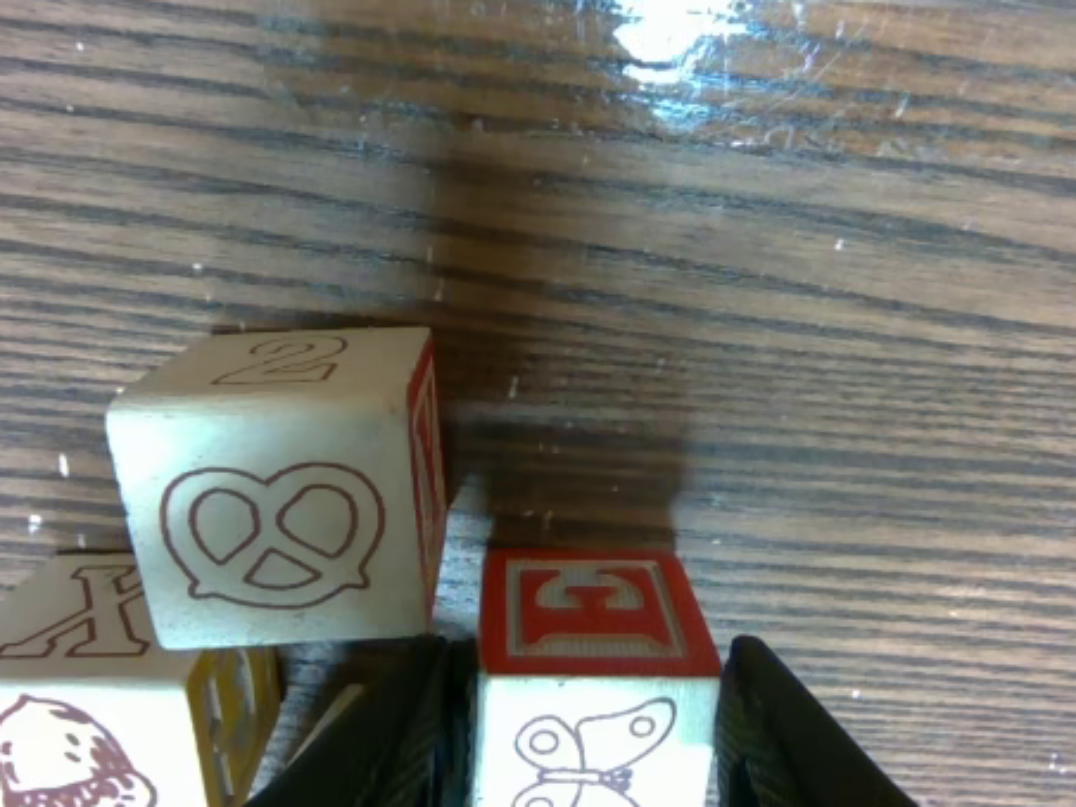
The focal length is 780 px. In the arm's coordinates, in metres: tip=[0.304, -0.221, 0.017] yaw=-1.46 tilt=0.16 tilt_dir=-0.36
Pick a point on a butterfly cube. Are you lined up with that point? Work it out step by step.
Butterfly cube: at (597, 703)
Going straight down, the gripper lands at: (562, 681)
Error right in the image: about 0.002 m
Error up in the image: about 0.004 m
Image right, in the arm's axes = (cos(yaw), sin(yaw)) = (cos(-1.46), sin(-1.46)) = (0.111, -0.994)
Image up, in the arm's axes = (-sin(yaw), cos(yaw)) = (0.994, 0.111)
Move = error right * image right + error up * image up = 0.002 * (0.111, -0.994) + 0.004 * (0.994, 0.111) = (0.004, -0.002) m
New position = tip + move = (0.304, -0.221) + (0.004, -0.002) = (0.308, -0.223) m
Length of the move = sqrt(0.004^2 + (-0.002)^2) = 0.004 m
Lined up (within 0.02 m)? 0.004 < 0.02, so yes
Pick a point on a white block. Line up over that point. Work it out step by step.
White block: at (319, 594)
Going straight down, the gripper lands at: (562, 681)
Error right in the image: about -0.027 m
Error up in the image: about 0.016 m
Image right, in the arm's axes = (cos(yaw), sin(yaw)) = (cos(-1.46), sin(-1.46)) = (0.111, -0.994)
Image up, in the arm's axes = (-sin(yaw), cos(yaw)) = (0.994, 0.111)
Move = error right * image right + error up * image up = -0.027 * (0.111, -0.994) + 0.016 * (0.994, 0.111) = (0.013, 0.029) m
New position = tip + move = (0.304, -0.221) + (0.013, 0.029) = (0.317, -0.192) m
Length of the move = sqrt(0.013^2 + 0.029^2) = 0.032 m
Lined up before moving (within 0.02 m)? 0.032 >= 0.02, so no
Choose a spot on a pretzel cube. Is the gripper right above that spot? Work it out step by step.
Pretzel cube: at (276, 520)
Going straight down, the gripper lands at: (562, 681)
Error right in the image: about -0.031 m
Error up in the image: about 0.026 m
Image right, in the arm's axes = (cos(yaw), sin(yaw)) = (cos(-1.46), sin(-1.46)) = (0.111, -0.994)
Image up, in the arm's axes = (-sin(yaw), cos(yaw)) = (0.994, 0.111)
Move = error right * image right + error up * image up = -0.031 * (0.111, -0.994) + 0.026 * (0.994, 0.111) = (0.022, 0.034) m
New position = tip + move = (0.304, -0.221) + (0.022, 0.034) = (0.326, -0.187) m
Length of the move = sqrt(0.022^2 + 0.034^2) = 0.040 m
Lined up (within 0.02 m)? 0.040 >= 0.02, so no
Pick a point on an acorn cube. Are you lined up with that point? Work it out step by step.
Acorn cube: at (65, 744)
Going straight down, the gripper lands at: (562, 681)
Error right in the image: about -0.059 m
Error up in the image: about -0.004 m
Image right, in the arm's axes = (cos(yaw), sin(yaw)) = (cos(-1.46), sin(-1.46)) = (0.111, -0.994)
Image up, in the arm's axes = (-sin(yaw), cos(yaw)) = (0.994, 0.111)
Move = error right * image right + error up * image up = -0.059 * (0.111, -0.994) + (-0.004) * (0.994, 0.111) = (-0.011, 0.058) m
New position = tip + move = (0.304, -0.221) + (-0.011, 0.058) = (0.293, -0.163) m
Length of the move = sqrt((-0.011)^2 + 0.058^2) = 0.059 m
Lined up (within 0.02 m)? 0.059 >= 0.02, so no
